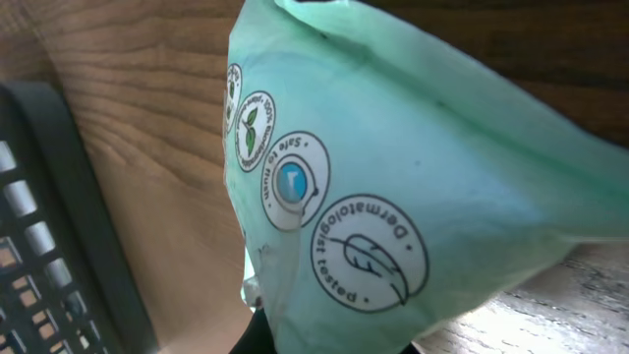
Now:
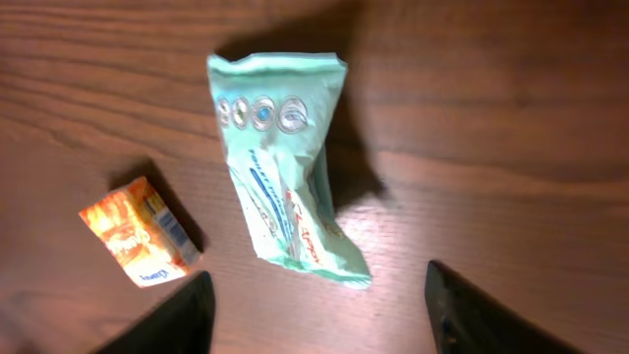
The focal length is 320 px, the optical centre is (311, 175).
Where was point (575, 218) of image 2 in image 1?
out of view
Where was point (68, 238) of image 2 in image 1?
out of view
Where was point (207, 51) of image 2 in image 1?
out of view
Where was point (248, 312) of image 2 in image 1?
out of view
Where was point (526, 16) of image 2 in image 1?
out of view
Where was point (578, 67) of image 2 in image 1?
out of view
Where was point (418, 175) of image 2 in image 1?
out of view
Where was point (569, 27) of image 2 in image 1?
out of view
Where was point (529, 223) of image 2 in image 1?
out of view
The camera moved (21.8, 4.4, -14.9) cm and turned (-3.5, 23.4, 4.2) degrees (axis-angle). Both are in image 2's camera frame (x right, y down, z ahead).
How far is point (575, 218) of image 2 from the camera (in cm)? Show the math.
Same point in image 1: out of view, so can't triangulate
Depth by eye ≈ 16.0 cm
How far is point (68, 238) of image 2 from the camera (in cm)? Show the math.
Same point in image 1: out of view, so can't triangulate
Depth by eye ≈ 28.8 cm
